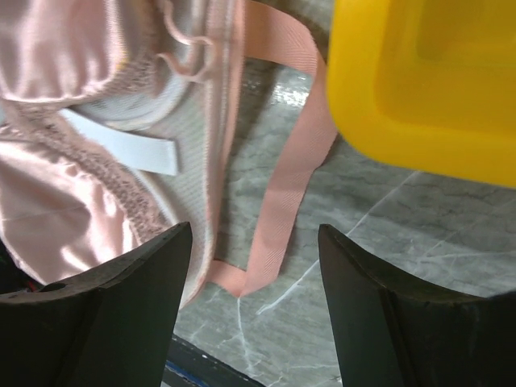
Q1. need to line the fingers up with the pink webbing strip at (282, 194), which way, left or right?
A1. right

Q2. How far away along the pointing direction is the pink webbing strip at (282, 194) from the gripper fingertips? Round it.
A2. 3 centimeters

